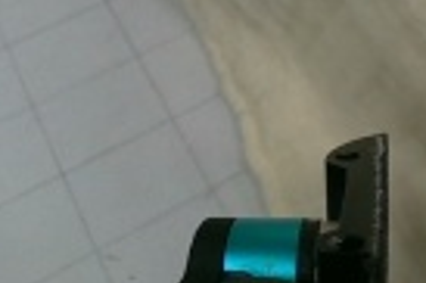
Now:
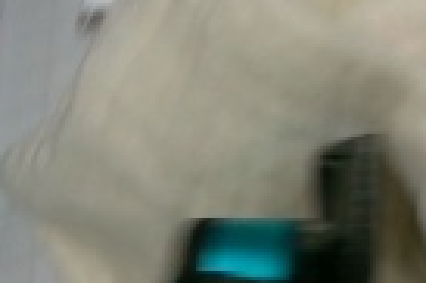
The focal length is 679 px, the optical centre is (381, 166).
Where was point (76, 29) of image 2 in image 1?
out of view
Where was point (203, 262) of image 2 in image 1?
on the gripper
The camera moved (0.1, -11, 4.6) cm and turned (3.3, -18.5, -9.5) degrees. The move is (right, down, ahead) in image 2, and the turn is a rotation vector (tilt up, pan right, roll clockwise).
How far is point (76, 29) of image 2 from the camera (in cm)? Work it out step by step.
Same point in image 1: out of view, so can't triangulate
Estimated depth ≈ 24.0 cm
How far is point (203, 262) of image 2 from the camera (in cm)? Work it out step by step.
Same point in image 1: it moves with the camera, so can't triangulate
Estimated depth ≈ 7.6 cm
